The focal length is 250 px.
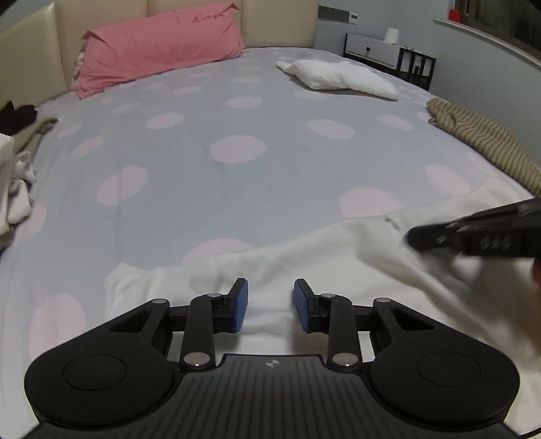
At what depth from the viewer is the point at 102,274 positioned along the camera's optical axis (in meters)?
0.167

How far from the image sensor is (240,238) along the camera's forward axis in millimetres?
198

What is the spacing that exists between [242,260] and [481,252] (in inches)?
6.48

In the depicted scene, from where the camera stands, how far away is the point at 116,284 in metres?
0.144

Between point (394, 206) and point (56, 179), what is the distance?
1.439 ft

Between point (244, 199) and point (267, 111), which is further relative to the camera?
point (267, 111)

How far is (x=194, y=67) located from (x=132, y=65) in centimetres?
24.9

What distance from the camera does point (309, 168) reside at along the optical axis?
0.270m

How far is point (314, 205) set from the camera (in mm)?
227

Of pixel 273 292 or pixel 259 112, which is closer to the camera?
pixel 273 292

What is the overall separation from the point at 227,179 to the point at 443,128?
0.450 meters

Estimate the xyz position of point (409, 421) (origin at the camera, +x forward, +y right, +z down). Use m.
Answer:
(0.037, 0.030, 0.042)

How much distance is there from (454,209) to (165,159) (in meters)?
0.336

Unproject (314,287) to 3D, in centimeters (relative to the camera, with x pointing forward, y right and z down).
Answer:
(15.9, 2.8, 3.9)

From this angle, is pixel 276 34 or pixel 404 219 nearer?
pixel 404 219

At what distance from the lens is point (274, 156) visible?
0.284 m

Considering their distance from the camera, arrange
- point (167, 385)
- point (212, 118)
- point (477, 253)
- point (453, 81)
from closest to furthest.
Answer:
point (167, 385), point (477, 253), point (212, 118), point (453, 81)

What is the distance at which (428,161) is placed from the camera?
29.9 cm

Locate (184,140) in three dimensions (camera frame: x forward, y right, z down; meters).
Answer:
(0.314, -0.118, -0.119)

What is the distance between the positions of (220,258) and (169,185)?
0.129 meters

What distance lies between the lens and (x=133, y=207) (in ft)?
0.728

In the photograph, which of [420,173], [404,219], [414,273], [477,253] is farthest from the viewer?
[420,173]

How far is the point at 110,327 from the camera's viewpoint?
0.070m
